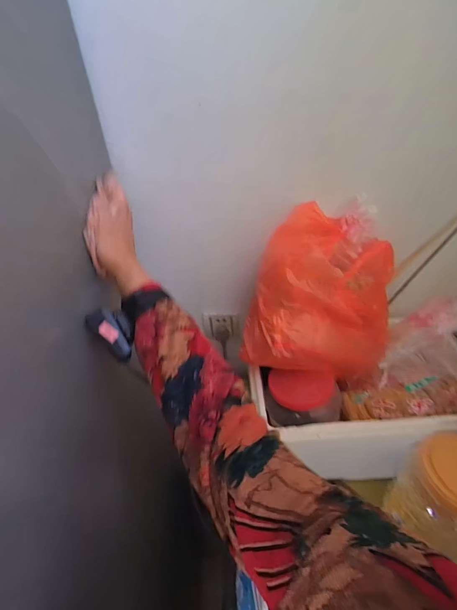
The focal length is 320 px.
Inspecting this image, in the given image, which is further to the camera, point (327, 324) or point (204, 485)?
point (327, 324)

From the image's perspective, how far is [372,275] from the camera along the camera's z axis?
0.63 meters

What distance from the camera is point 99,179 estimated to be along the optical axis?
0.46 meters

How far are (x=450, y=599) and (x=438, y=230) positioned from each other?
1.701ft

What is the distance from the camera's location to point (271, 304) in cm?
57.3

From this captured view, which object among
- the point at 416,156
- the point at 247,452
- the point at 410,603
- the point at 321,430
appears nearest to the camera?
the point at 410,603

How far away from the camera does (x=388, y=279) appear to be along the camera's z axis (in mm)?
611

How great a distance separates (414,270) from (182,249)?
481 mm

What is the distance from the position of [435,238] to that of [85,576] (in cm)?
84.8

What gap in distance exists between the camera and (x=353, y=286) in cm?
63.6

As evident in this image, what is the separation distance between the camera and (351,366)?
0.59 m

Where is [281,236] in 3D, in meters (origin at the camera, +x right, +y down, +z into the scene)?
(0.097, -0.126, 0.587)

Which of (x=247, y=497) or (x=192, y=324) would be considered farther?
(x=192, y=324)

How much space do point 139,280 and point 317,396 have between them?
0.39 meters

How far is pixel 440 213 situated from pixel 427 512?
1.534 ft

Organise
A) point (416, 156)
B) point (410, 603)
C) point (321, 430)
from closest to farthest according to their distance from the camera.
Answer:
point (410, 603) → point (321, 430) → point (416, 156)

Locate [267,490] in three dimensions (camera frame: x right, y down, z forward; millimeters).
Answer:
(28, 134, 229)

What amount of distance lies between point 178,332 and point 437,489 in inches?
17.42

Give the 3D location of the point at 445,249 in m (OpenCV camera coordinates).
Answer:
(0.394, -0.100, 0.576)

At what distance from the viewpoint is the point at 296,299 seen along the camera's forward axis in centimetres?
54.9

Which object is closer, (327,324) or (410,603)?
(410,603)

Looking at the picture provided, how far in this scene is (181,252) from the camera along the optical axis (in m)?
0.66

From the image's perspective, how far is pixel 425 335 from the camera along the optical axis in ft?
1.73
